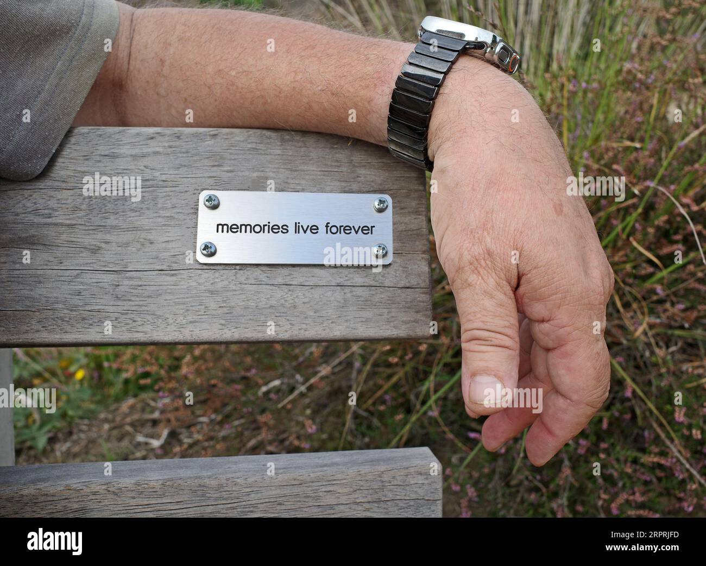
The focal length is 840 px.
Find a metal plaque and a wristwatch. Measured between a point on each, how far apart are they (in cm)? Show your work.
Metal plaque: pixel (294, 228), depth ≈ 37.4 cm
Wristwatch: pixel (433, 77), depth ≈ 35.9 cm
Gap in the image plane ≈ 8.8 cm
Depth gap = 37.4 − 35.9 = 1.5 cm
Distance = √(gap in the image plane² + depth gap²) = √(8.8² + 1.5²) = 8.9 cm
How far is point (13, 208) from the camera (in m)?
0.366
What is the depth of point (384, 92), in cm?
36.9
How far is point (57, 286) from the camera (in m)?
0.360
